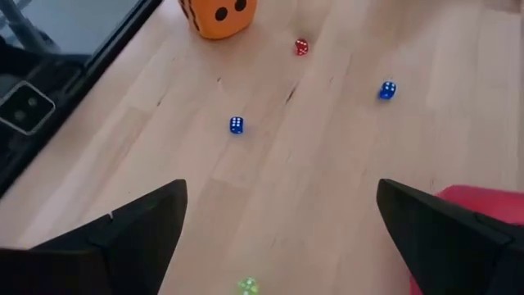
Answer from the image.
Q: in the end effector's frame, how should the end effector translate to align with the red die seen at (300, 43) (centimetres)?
3.8 cm right / 5.8 cm up
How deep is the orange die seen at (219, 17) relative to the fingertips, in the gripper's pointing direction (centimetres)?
25.5 cm
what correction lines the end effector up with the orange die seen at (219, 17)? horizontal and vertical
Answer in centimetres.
6.1 cm left / 8.8 cm up
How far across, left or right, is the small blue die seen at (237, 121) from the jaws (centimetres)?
3.5 cm left
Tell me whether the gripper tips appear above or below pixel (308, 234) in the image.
above
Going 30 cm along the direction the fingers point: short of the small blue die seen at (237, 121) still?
nope
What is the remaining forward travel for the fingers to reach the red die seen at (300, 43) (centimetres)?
25.6 cm
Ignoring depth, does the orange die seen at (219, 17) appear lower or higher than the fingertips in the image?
higher
